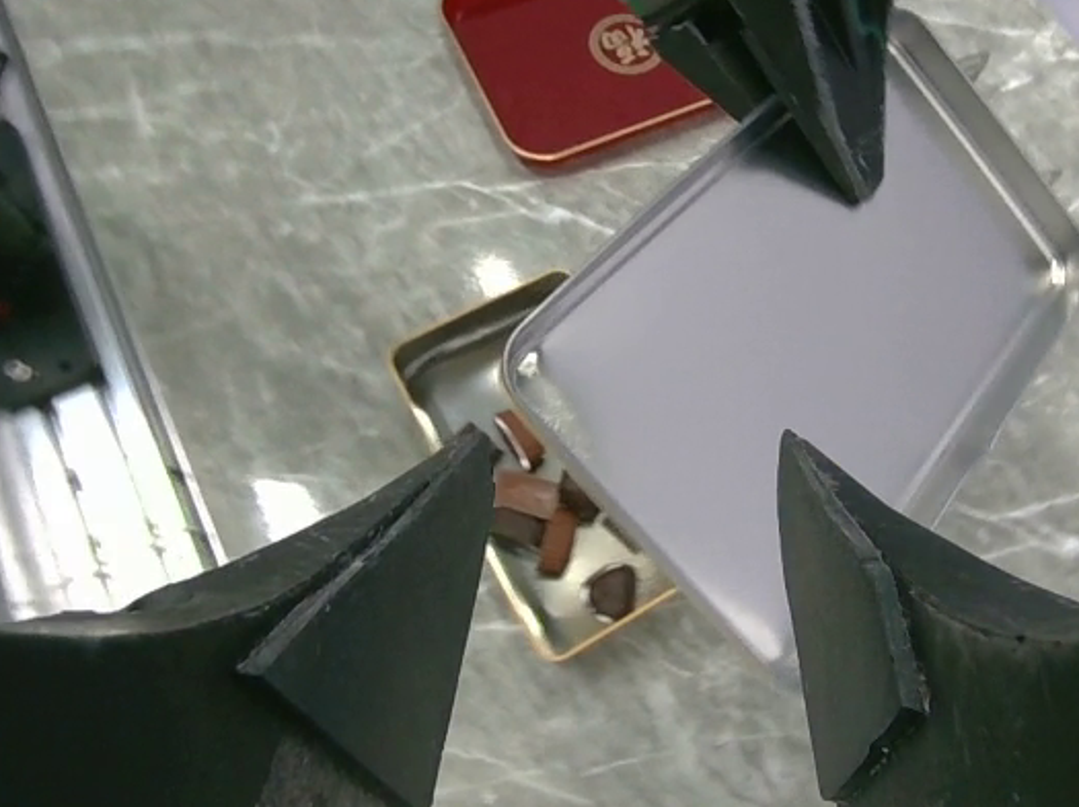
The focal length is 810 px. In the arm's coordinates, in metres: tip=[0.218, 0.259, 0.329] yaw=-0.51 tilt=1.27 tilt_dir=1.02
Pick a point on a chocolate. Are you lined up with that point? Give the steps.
Chocolate: at (531, 460)
Where the gripper would land if lowered vertically: (613, 517)
Error right in the picture ≈ -0.037 m
Error up in the picture ≈ 0.078 m
Picture right, in the arm's axes = (cos(yaw), sin(yaw)) = (cos(-0.51), sin(-0.51)) = (0.873, -0.488)
Picture up, in the arm's axes = (-sin(yaw), cos(yaw)) = (0.488, 0.873)
Move = error right * picture right + error up * picture up = -0.037 * (0.873, -0.488) + 0.078 * (0.488, 0.873) = (0.006, 0.086) m
New position = tip + move = (0.218, 0.259) + (0.006, 0.086) = (0.224, 0.345) m
Length of the move = sqrt(0.006^2 + 0.086^2) = 0.086 m
Lined up (within 0.02 m)? 0.086 >= 0.02, so no
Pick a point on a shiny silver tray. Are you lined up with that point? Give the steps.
Shiny silver tray: at (755, 309)
Where the gripper would land if lowered vertically: (613, 517)
Error right in the picture ≈ 0.040 m
Error up in the picture ≈ 0.062 m
Picture right, in the arm's axes = (cos(yaw), sin(yaw)) = (cos(-0.51), sin(-0.51)) = (0.873, -0.488)
Picture up, in the arm's axes = (-sin(yaw), cos(yaw)) = (0.488, 0.873)
Move = error right * picture right + error up * picture up = 0.040 * (0.873, -0.488) + 0.062 * (0.488, 0.873) = (0.065, 0.035) m
New position = tip + move = (0.218, 0.259) + (0.065, 0.035) = (0.283, 0.294) m
Length of the move = sqrt(0.065^2 + 0.035^2) = 0.074 m
Lined up (within 0.02 m)? 0.074 >= 0.02, so no
